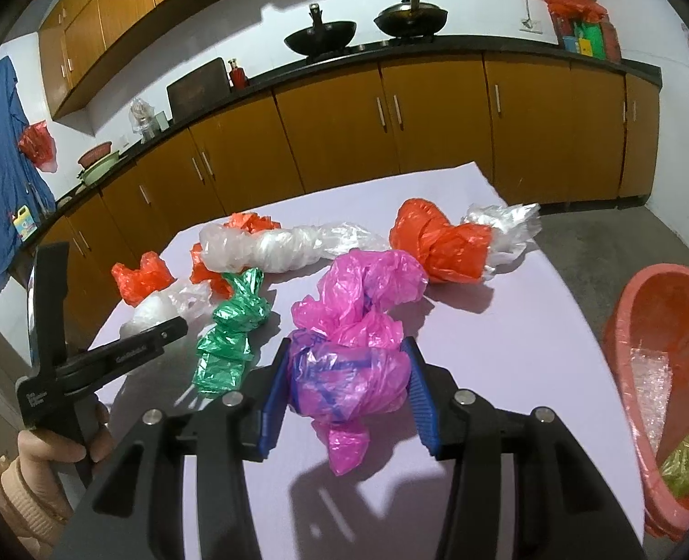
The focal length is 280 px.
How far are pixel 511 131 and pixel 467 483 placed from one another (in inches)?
44.72

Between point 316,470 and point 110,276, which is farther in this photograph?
point 110,276

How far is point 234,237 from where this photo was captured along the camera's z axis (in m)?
0.24

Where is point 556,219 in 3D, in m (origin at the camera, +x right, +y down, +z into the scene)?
(0.950, -0.268, 0.972)

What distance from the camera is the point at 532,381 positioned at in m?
0.13

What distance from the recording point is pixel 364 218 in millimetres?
340

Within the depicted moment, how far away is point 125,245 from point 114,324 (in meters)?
1.35

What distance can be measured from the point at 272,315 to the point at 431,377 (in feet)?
0.61

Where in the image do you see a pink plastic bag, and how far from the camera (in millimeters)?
[350,335], 119 millimeters

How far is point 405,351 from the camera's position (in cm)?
11.1

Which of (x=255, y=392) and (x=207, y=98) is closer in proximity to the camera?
(x=255, y=392)

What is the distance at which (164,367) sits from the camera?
227 mm

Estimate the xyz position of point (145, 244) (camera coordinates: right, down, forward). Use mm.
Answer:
(-1101, -193, 1259)

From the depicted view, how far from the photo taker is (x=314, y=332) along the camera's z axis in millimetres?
123

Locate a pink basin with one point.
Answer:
(670, 367)

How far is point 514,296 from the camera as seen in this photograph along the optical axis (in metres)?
0.18

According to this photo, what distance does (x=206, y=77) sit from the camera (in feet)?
3.68

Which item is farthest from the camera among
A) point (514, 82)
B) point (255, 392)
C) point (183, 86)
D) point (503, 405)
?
point (183, 86)

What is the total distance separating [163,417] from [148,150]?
1338 millimetres
